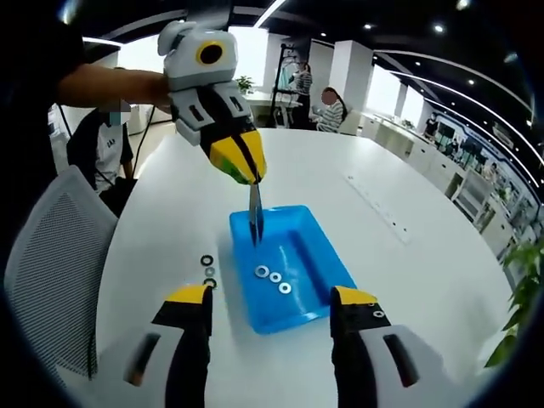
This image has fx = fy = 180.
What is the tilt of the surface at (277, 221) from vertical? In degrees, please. 9°
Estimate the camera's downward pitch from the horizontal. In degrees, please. 38°
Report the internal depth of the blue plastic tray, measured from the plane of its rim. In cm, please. 5 centimeters
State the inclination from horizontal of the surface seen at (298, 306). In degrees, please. 1°
